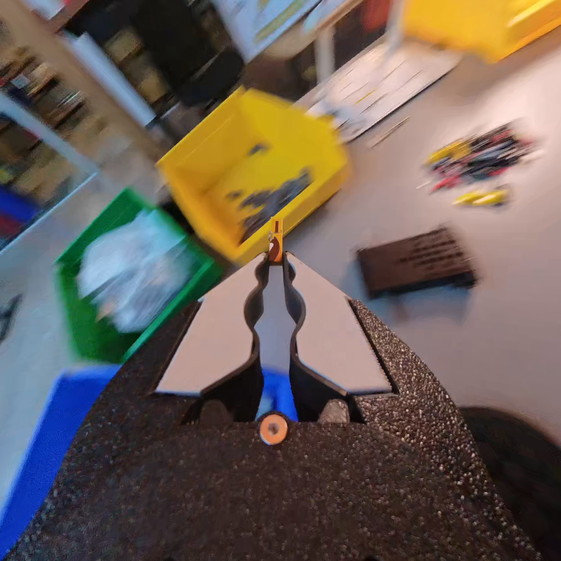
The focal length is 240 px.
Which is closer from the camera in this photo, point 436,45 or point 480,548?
point 480,548

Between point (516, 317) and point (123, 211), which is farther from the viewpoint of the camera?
point (123, 211)

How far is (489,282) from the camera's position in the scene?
0.234m

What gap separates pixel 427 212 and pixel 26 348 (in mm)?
2963

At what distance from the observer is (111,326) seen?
15.44 inches

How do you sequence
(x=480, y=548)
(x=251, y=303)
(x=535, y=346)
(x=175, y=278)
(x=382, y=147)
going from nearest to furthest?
(x=480, y=548) < (x=251, y=303) < (x=535, y=346) < (x=175, y=278) < (x=382, y=147)

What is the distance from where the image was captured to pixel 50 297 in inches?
87.70

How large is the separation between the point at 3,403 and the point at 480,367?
9.477ft

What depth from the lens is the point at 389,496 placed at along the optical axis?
0.043 m

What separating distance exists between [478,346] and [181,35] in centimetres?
242.1

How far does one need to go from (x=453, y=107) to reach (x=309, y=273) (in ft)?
1.381

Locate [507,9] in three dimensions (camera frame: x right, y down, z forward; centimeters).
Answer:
(28.9, -34.5, 29.9)

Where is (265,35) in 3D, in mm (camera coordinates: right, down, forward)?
(-19, -309, 296)

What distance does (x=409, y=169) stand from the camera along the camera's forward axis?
1.091 ft

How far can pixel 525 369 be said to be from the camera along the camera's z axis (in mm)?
197

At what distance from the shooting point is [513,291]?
0.732 feet

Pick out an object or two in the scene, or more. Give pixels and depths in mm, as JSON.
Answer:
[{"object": "black studded block", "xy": [415, 262], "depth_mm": 248}, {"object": "yellow bin", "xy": [252, 170], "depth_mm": 491}, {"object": "green bin", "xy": [91, 327], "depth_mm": 363}, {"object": "grey desk", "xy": [500, 334], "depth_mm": 213}, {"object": "blue bin", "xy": [51, 425], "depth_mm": 274}]

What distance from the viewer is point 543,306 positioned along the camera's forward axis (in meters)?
0.209
